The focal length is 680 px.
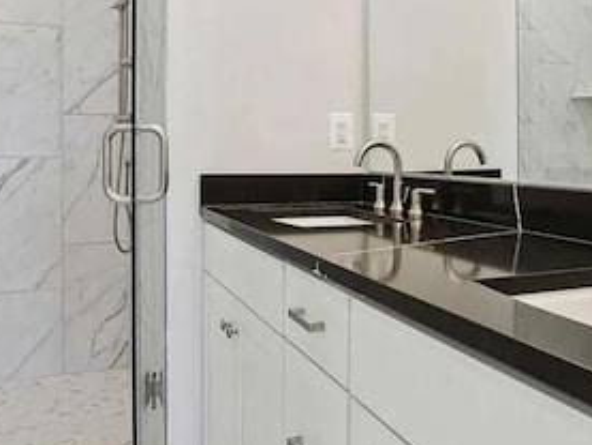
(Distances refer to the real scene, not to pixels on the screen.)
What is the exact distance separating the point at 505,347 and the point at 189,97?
162 centimetres

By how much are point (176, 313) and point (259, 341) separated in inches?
25.9

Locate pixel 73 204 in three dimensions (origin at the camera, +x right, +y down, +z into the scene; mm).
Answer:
(-973, -93, 3095)

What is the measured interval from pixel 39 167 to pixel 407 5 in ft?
5.90

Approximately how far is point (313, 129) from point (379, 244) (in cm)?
97

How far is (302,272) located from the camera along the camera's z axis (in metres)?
1.28

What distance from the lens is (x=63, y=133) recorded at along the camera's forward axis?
9.97ft

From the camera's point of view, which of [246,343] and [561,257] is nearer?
[561,257]

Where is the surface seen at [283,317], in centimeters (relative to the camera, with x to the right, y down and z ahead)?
(-2, 19, 141)

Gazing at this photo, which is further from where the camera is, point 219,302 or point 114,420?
point 114,420

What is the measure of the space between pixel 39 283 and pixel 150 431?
156 cm

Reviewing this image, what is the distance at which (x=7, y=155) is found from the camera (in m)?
2.98

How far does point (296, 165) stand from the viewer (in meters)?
2.25

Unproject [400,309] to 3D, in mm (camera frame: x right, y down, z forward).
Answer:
(137, 109, 890)

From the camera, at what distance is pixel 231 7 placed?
6.96ft

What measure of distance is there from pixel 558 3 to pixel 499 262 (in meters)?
0.72

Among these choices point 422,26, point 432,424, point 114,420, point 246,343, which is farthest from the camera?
point 114,420

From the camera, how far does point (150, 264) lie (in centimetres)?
169

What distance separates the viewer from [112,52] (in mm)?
3068

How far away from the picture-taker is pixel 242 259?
1.69 meters

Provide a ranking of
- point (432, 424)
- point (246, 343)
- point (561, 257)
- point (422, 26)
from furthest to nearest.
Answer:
1. point (422, 26)
2. point (246, 343)
3. point (561, 257)
4. point (432, 424)

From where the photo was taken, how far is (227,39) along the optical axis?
213 centimetres
